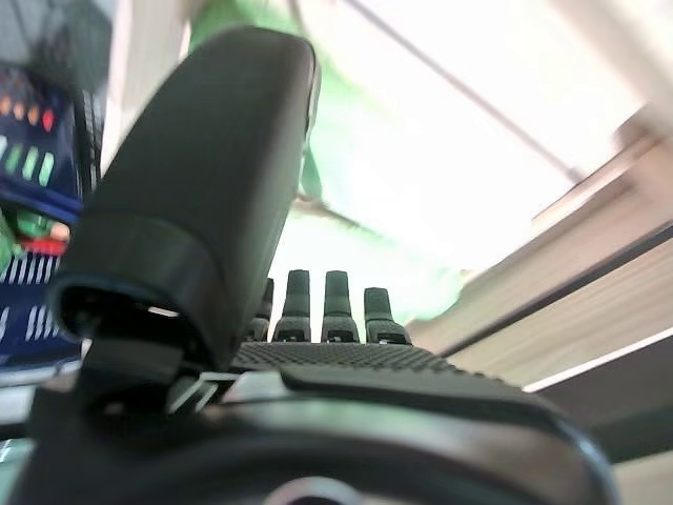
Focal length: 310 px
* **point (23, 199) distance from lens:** 41.1 centimeters
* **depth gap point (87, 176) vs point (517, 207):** 24.7 centimeters
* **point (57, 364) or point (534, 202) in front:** point (534, 202)
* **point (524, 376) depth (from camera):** 22.4 centimeters
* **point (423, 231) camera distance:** 24.3 centimeters
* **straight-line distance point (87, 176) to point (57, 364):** 34.9 centimeters
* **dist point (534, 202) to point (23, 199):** 55.4 centimeters
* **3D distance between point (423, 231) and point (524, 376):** 12.1 centimeters
